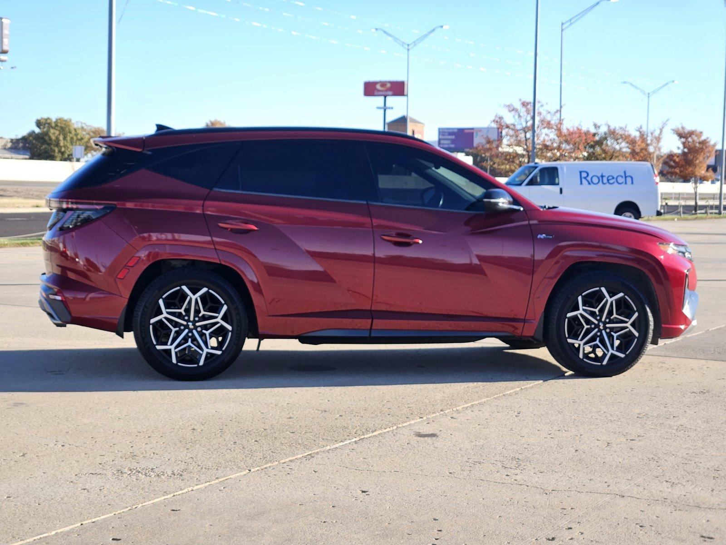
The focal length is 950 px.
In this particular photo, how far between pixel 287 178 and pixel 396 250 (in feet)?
3.11

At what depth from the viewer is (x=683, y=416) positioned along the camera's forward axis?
584cm

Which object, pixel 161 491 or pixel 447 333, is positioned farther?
pixel 447 333

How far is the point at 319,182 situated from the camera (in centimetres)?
686

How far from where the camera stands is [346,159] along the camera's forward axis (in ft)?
22.8

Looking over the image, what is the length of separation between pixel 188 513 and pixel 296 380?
2892 millimetres

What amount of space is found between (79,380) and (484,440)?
3.10 meters

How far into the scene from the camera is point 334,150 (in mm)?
6957

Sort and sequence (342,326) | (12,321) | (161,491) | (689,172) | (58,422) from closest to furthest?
(161,491) → (58,422) → (342,326) → (12,321) → (689,172)

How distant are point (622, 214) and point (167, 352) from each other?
87.1 feet

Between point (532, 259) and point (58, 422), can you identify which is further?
point (532, 259)

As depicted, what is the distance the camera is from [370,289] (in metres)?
6.73

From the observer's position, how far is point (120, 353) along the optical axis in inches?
313

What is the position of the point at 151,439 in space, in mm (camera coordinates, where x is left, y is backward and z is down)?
(1158, -5191, 915)

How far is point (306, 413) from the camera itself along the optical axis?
5.82m

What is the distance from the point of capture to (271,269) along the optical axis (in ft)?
21.8

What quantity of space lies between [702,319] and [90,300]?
22.2 feet

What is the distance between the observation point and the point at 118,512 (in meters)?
4.02

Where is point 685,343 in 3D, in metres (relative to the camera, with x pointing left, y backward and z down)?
(-2.98, -8.77, 0.65)

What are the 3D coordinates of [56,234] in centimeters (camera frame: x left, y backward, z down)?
(216, -668, -27)

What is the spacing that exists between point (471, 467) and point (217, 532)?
1.45m

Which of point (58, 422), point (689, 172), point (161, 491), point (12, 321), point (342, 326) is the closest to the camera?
point (161, 491)

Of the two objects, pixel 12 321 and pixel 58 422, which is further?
pixel 12 321
